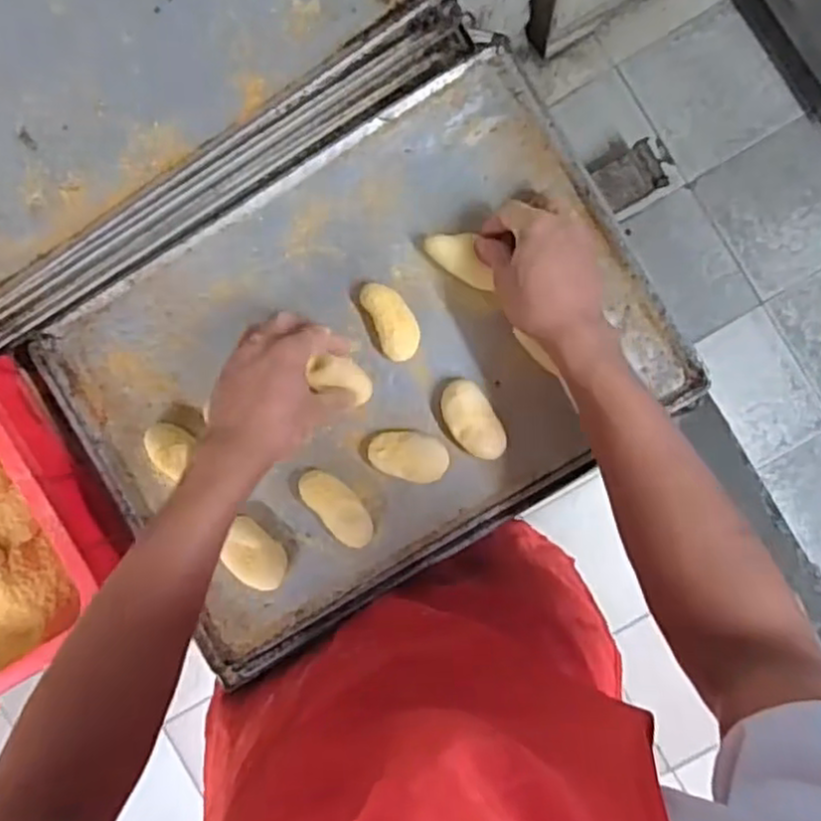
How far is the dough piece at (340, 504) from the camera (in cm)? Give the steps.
Edge pixels: (306, 471), (368, 543)
Real size ~ 7.9 cm
Apparent size = sqrt((368 - 306)**2 + (543 - 471)**2) = 95 px
Focal length ~ 700 px
Depth = focal length * real size / apparent size = 700 * 7.9 / 95 = 58.2 cm
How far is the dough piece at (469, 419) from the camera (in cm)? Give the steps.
Edge pixels: (449, 381), (493, 460)
Real size ~ 7.3 cm
Apparent size = sqrt((493 - 449)**2 + (460 - 381)**2) = 90 px
Depth = focal length * real size / apparent size = 700 * 7.3 / 90 = 56.8 cm
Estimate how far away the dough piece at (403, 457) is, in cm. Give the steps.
Edge pixels: (367, 441), (448, 468)
Real size ~ 7.0 cm
Apparent size = sqrt((448 - 367)**2 + (468 - 441)**2) = 85 px
Depth = focal length * real size / apparent size = 700 * 7.0 / 85 = 57.6 cm
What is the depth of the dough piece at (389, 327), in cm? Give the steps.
Edge pixels: (370, 282), (407, 361)
Real size ~ 7.1 cm
Apparent size = sqrt((407 - 370)**2 + (361 - 282)**2) = 87 px
Depth = focal length * real size / apparent size = 700 * 7.1 / 87 = 57.1 cm
